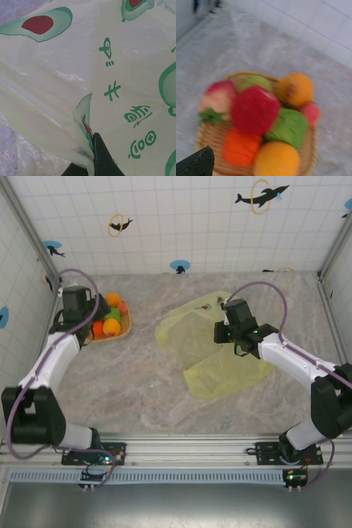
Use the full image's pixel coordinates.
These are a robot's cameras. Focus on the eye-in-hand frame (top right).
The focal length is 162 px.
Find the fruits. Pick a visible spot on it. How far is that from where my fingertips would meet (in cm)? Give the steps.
Where the fingertips would meet: pixel (287, 154), depth ≈ 9.6 cm
Fruits: pixel (254, 108), depth ≈ 19.4 cm
Forward = object depth - fingertip depth = 19.4 - 9.6 = 9.8 cm
Right of the fingertips ≈ -3.9 cm
Down from the fingertips ≈ -2.2 cm
Distance = √(forward² + right² + down²) = √(9.8² + (-3.9)² + (-2.2)²) = 10.8 cm
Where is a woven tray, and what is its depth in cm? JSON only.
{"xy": [309, 165], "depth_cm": 27.5}
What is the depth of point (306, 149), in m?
0.290
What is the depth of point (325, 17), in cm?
38.5
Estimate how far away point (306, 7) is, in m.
0.381
